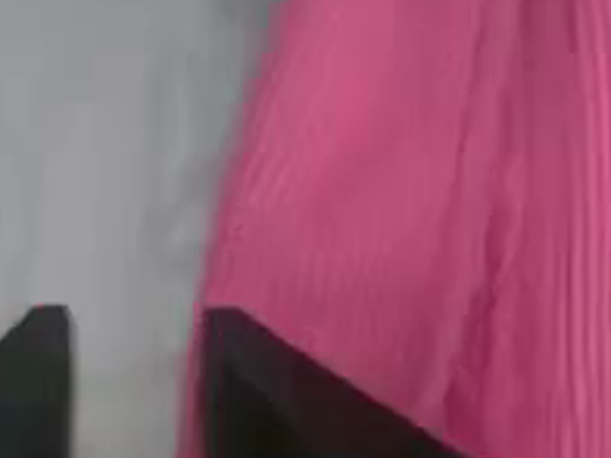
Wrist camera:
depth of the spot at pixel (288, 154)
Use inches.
Roughly 5.4 in.
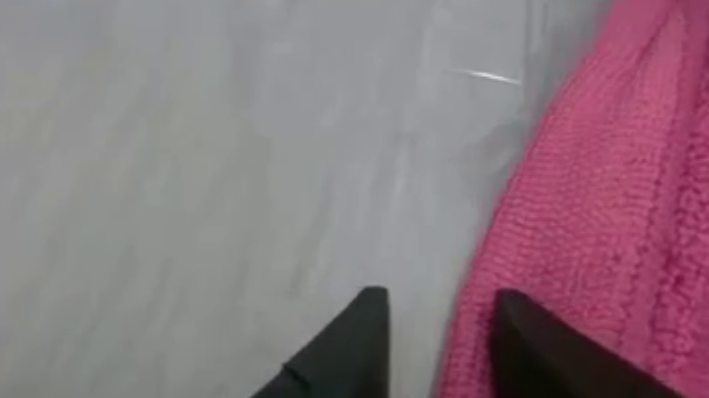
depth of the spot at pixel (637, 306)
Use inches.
Roughly 3.9 in.
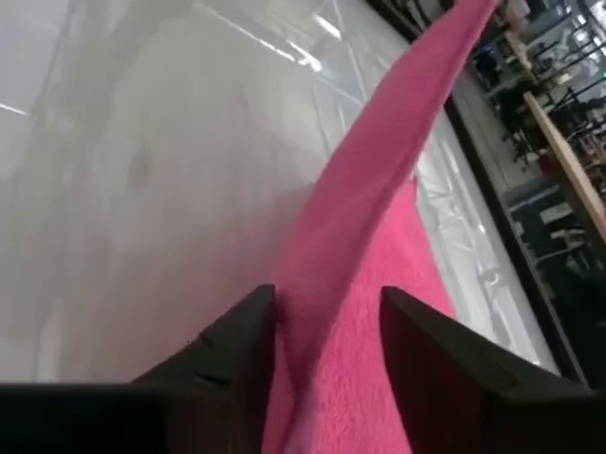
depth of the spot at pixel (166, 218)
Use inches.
Roughly 6.5 in.
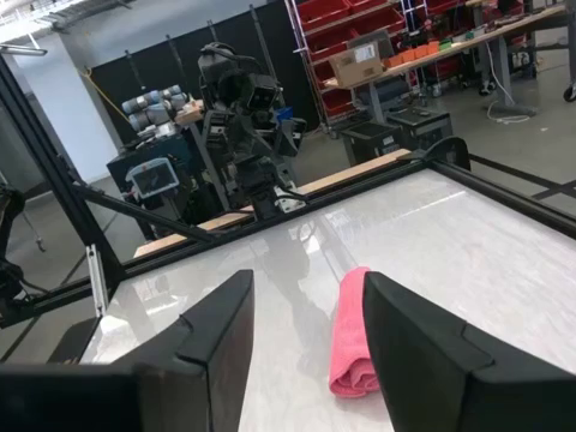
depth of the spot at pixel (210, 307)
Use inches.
Roughly 3.1 in.
